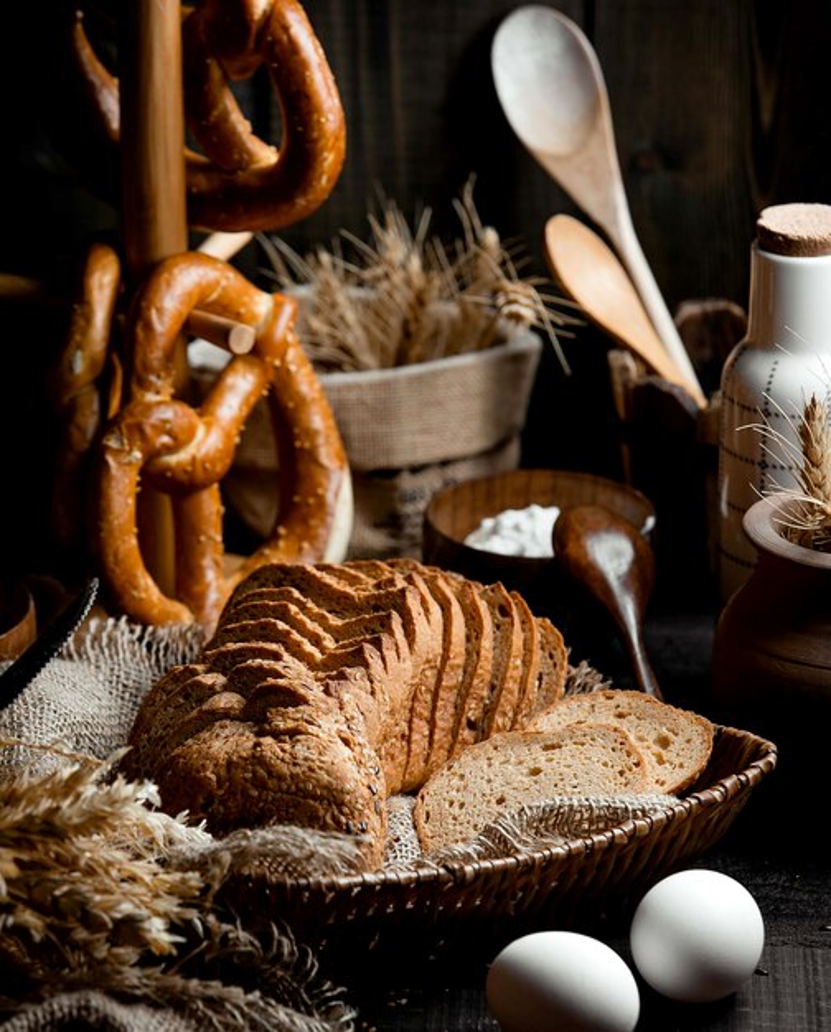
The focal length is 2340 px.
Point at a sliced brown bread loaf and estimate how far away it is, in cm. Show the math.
Pixel: (342, 693)
Endpoints: (134, 762), (543, 623)
Span in pixels = √((543 − 134)² + (762 − 623)²) = 432 px
Actual span ≈ 18.1 cm
Depth = focal length × actual span ÷ span in pixels = 2340 × 18.1 ÷ 432 = 98.0 cm
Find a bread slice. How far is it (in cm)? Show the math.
Pixel: (525, 778)
Endpoints: (414, 810), (635, 745)
Span in pixels = √((635 − 414)² + (810 − 745)²) = 230 px
Actual span ≈ 9.5 cm
Depth = focal length × actual span ÷ span in pixels = 2340 × 9.5 ÷ 230 = 96.7 cm
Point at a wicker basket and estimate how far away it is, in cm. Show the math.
Pixel: (508, 881)
Endpoints: (246, 920), (775, 762)
Span in pixels = √((775 − 246)² + (920 − 762)²) = 552 px
Actual span ≈ 21.4 cm
Depth = focal length × actual span ÷ span in pixels = 2340 × 21.4 ÷ 552 = 90.7 cm
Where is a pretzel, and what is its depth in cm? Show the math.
Pixel: (211, 444)
Endpoints: (198, 622), (228, 266)
Span in pixels = √((228 − 198)² + (622 − 266)²) = 357 px
Actual span ≈ 17.2 cm
Depth = focal length × actual span ÷ span in pixels = 2340 × 17.2 ÷ 357 = 112.7 cm
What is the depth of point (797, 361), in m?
1.076
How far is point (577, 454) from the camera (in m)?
1.408
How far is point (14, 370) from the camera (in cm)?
125.8
